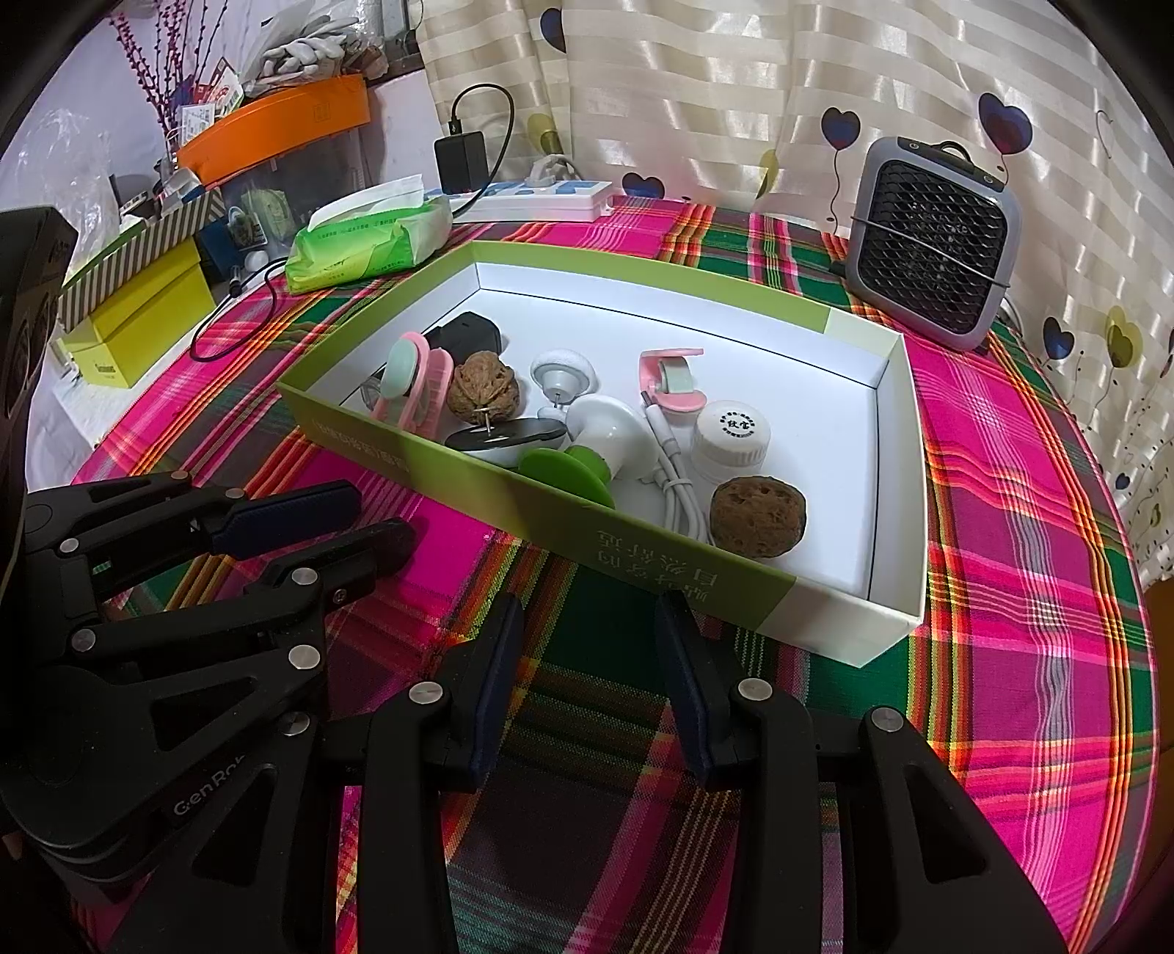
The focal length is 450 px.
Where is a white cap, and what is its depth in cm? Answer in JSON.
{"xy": [731, 435], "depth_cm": 14.6}
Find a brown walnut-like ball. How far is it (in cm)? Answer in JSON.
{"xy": [756, 514], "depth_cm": 12.1}
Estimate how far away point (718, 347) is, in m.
0.208
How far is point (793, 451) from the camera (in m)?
0.165
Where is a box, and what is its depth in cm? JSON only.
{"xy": [829, 376], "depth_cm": 19.4}
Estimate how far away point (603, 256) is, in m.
0.209
